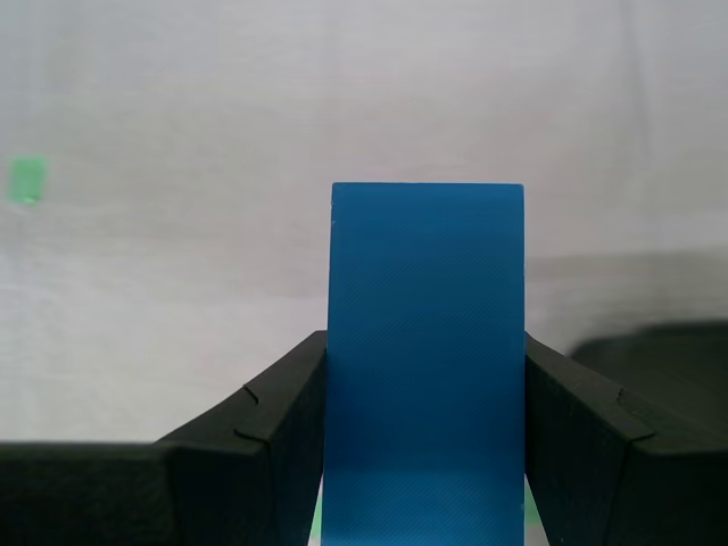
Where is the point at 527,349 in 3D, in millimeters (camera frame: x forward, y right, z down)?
(92, 32, 15)

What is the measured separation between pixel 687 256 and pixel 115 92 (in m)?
0.338

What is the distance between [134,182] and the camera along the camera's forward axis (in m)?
0.247

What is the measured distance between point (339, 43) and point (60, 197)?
0.592ft

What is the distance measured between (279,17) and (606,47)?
0.195 meters

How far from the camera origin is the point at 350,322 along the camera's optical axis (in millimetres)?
91

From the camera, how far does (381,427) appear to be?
0.292 ft

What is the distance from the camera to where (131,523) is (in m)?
0.035

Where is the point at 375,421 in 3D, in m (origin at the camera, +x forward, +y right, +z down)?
(0.089, 0.000, 0.029)

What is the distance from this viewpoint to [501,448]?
8.7cm

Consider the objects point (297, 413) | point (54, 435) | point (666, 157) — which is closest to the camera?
point (297, 413)

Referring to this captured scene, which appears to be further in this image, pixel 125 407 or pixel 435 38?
pixel 435 38

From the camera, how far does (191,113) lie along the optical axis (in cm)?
25.3

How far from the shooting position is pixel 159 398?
0.232 m

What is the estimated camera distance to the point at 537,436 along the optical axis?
0.083 m

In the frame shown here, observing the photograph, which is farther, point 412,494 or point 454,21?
point 454,21

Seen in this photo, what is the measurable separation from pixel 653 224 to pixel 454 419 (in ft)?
0.727

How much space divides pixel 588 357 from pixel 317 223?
0.163 meters

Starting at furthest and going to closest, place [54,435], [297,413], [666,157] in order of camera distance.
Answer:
1. [666,157]
2. [54,435]
3. [297,413]

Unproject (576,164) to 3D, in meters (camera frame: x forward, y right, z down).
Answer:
(0.252, 0.115, -0.064)

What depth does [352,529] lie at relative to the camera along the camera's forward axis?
8.8 centimetres

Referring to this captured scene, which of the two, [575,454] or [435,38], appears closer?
[575,454]

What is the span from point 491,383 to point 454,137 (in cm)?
19.4
